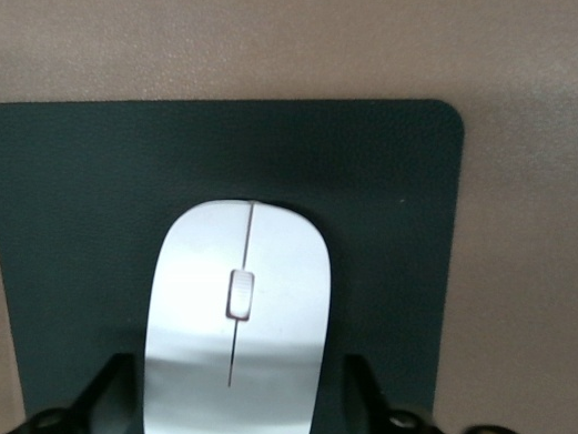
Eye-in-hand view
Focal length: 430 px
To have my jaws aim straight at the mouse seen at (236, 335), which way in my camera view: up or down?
Up.
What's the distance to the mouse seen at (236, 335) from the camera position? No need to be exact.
Approx. 14 cm.
